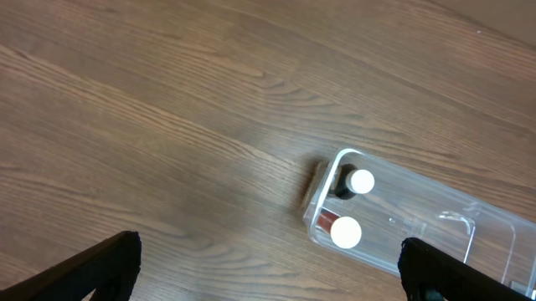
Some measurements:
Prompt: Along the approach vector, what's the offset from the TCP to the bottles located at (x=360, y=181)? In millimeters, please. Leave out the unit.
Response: 212

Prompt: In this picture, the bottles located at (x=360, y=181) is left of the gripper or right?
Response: right

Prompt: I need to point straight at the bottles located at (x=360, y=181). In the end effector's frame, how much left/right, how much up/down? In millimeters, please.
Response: right 112 and down 108

